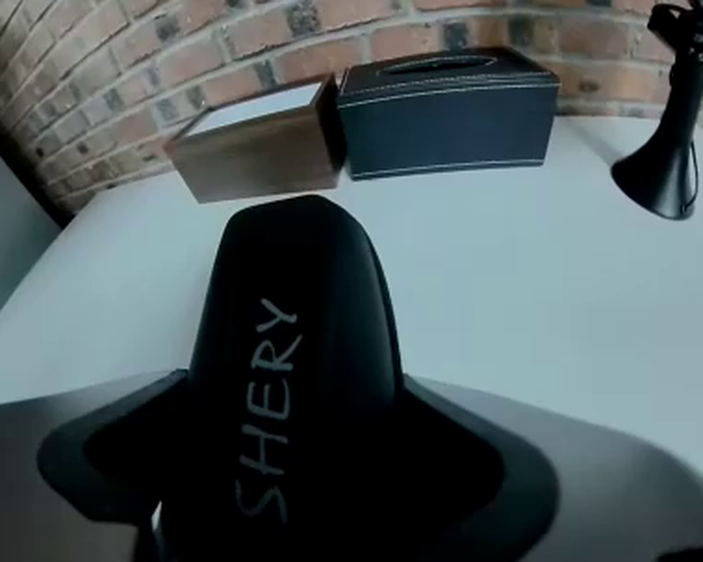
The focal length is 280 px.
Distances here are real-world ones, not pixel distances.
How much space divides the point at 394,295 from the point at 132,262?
0.327m

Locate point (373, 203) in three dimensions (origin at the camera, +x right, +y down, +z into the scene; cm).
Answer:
(2.4, -7.8, 27.9)

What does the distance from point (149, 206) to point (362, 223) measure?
368 mm

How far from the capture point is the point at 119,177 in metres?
0.460

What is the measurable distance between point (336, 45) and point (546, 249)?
323 mm

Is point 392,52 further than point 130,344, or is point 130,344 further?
point 392,52

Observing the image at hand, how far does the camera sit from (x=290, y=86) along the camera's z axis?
31.5 cm

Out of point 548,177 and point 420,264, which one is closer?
point 420,264

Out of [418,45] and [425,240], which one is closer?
[425,240]

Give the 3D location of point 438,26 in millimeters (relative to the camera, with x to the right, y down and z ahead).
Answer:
(118, -292, 253)

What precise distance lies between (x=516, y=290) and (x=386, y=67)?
0.262 metres

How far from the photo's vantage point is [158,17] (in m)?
0.222

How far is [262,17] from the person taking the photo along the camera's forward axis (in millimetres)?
244

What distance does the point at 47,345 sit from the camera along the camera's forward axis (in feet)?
0.758

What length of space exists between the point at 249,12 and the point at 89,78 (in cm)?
33.3

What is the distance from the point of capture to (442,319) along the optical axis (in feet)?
0.647

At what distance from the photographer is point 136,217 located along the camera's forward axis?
36.4cm

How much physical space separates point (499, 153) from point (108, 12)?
22.13 inches

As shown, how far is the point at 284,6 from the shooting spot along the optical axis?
235mm

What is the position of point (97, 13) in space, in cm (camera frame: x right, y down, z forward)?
(-36.2, -39.3, 19.1)

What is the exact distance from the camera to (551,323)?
0.179 m

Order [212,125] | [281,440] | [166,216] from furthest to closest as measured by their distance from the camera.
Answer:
[166,216], [212,125], [281,440]

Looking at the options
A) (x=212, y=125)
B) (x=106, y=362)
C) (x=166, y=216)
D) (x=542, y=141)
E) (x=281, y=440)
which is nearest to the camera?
(x=281, y=440)
